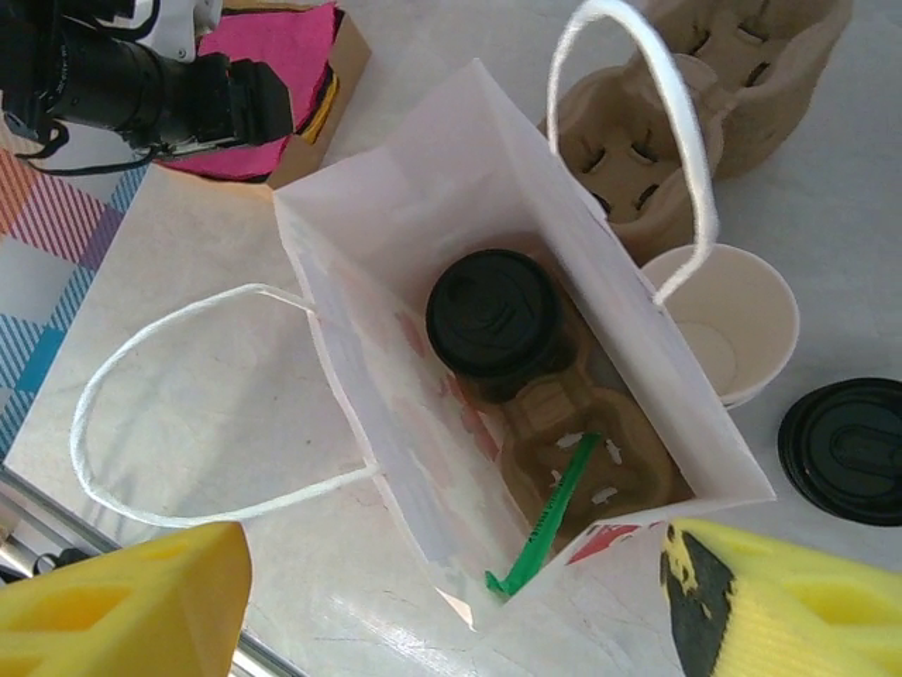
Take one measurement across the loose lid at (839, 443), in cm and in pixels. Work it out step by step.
Real size ~ 8.5 cm
Edges: (839, 382), (839, 516)
Size in pixels = 516 - 382 = 134 px
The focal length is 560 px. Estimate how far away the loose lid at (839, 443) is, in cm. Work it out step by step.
Distance = focal length * real size / size in pixels = 560 * 8.5 / 134 = 35.5 cm
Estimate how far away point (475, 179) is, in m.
0.314
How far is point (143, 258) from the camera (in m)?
0.657
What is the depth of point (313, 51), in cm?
57.3
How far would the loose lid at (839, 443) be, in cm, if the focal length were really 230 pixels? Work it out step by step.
Distance = focal length * real size / size in pixels = 230 * 8.5 / 134 = 14.6 cm
